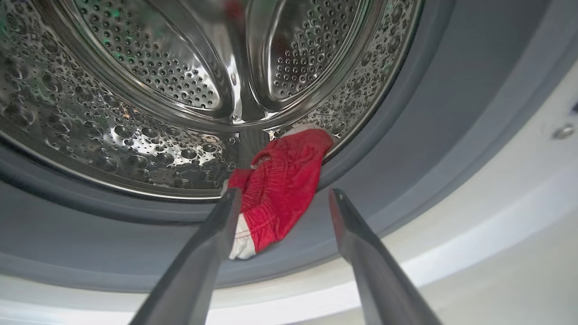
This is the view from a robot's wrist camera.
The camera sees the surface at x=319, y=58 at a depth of 0.400 m.
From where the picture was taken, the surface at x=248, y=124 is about 0.455 m away.
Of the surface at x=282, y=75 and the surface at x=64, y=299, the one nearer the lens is the surface at x=64, y=299.
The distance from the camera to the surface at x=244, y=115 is 0.451 m.
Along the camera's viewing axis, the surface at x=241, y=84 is 0.419 m out.
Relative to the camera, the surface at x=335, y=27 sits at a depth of 0.365 m.
